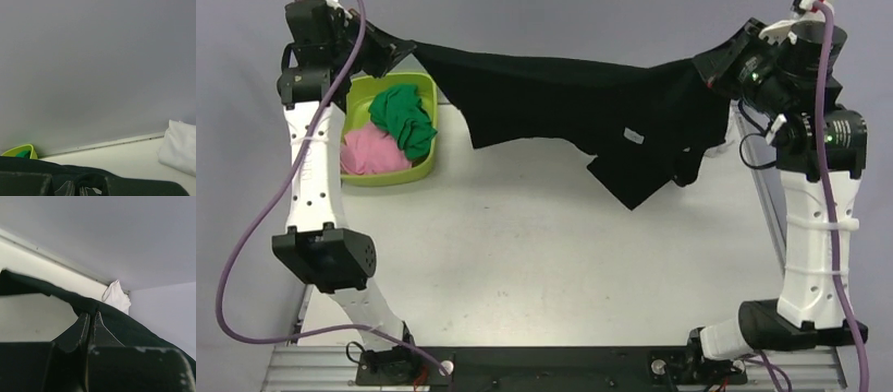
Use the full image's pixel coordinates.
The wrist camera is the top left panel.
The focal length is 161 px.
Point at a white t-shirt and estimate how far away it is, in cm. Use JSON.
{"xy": [188, 149], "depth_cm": 49.1}
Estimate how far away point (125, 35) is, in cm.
40.5
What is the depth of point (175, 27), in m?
0.376
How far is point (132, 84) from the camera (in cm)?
50.3
